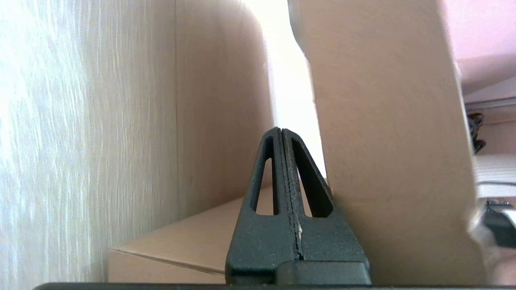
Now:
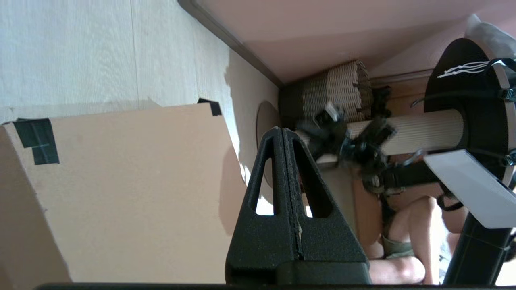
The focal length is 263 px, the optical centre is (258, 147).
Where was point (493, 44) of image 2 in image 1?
out of view
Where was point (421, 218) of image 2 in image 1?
out of view
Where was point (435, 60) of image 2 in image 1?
out of view
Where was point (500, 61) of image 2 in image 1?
out of view
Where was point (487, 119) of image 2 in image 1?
out of view
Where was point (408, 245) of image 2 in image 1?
out of view
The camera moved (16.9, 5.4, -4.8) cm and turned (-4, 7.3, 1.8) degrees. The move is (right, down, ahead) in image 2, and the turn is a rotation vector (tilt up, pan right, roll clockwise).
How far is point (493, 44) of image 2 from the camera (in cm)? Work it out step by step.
Match in image 1: out of view, so can't triangulate
Depth by eye: about 69.2 cm
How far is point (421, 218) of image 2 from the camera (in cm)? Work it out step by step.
Match in image 1: out of view, so can't triangulate
Depth by eye: about 109.9 cm
